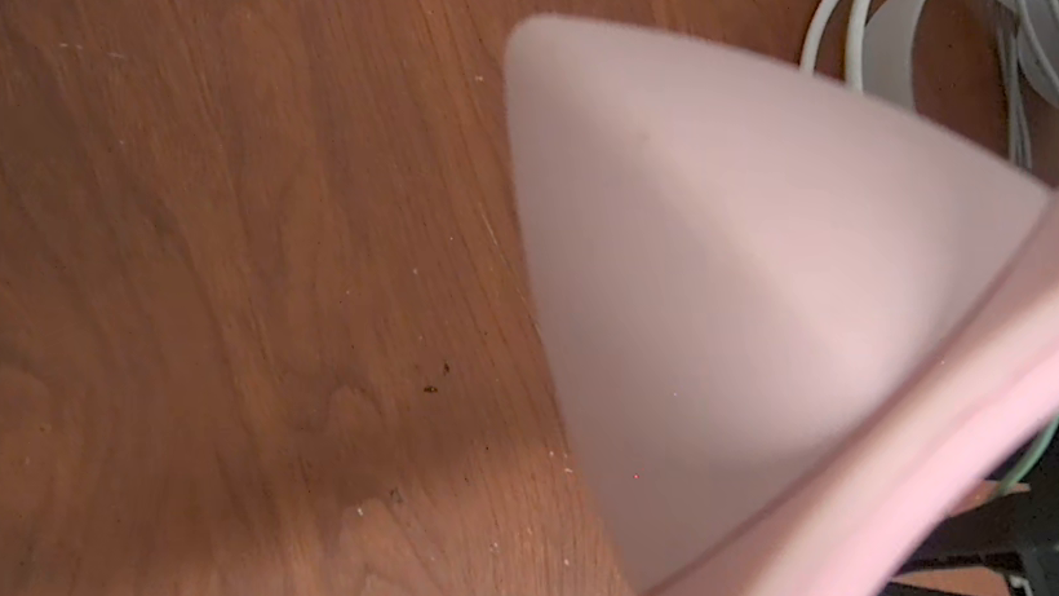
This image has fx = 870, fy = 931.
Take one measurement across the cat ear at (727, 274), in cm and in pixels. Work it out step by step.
Real size ≈ 4.4 cm
Edge pixels: (507, 53), (869, 416)
Apparent size = √((869 − 507)² + (416 − 53)²) = 513 px
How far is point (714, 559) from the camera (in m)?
0.07
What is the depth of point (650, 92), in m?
0.07
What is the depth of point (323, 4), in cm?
28.1
